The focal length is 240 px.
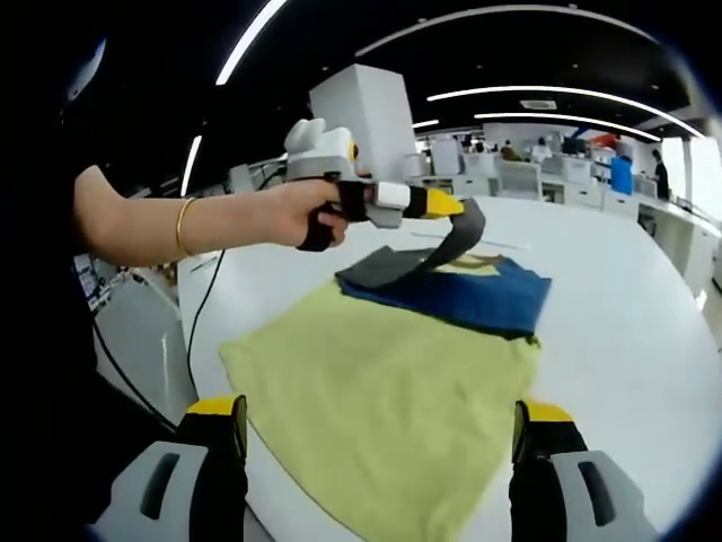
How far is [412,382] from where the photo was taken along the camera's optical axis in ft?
0.683

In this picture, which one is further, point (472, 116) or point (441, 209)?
point (472, 116)

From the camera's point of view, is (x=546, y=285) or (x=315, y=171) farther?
(x=546, y=285)

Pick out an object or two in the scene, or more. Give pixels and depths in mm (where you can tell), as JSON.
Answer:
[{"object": "dark sleeve", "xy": [464, 233], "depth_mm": 233}, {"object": "white table", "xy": [633, 328]}, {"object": "garment", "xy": [395, 384], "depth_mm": 210}]

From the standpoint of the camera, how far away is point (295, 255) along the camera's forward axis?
0.633 metres

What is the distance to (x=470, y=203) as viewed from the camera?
0.227 metres

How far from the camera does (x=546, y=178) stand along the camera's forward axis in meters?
1.646

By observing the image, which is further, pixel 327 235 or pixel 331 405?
pixel 327 235

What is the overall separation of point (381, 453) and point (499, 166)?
7.854 ft

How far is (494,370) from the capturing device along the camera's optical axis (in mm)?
195

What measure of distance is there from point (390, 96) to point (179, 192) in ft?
15.857

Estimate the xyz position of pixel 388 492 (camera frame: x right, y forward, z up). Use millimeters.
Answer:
(9, 121, -139)

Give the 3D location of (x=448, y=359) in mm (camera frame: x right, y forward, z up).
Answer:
(72, 222, -68)

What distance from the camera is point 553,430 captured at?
0.061 metres

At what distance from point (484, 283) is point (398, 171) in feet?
10.108

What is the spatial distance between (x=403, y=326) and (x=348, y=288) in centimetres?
13.5

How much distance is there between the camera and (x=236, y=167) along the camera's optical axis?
452.7 cm

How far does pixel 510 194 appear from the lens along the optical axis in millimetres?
1870
